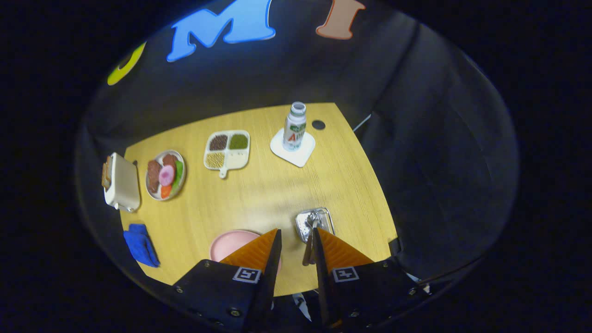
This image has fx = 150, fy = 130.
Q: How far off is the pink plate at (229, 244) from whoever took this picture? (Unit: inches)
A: 13.5 inches
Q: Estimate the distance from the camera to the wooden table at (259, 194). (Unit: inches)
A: 17.1 inches
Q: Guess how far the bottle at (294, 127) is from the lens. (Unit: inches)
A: 15.8 inches
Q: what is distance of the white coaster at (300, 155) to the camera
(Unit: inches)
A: 20.3 inches
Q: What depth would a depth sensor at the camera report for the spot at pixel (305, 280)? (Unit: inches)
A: 13.2 inches
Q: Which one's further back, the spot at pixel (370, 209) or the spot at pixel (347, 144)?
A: The spot at pixel (347, 144)
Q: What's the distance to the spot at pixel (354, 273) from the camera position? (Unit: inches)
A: 2.5 inches
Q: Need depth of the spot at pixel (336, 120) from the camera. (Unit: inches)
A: 25.4 inches
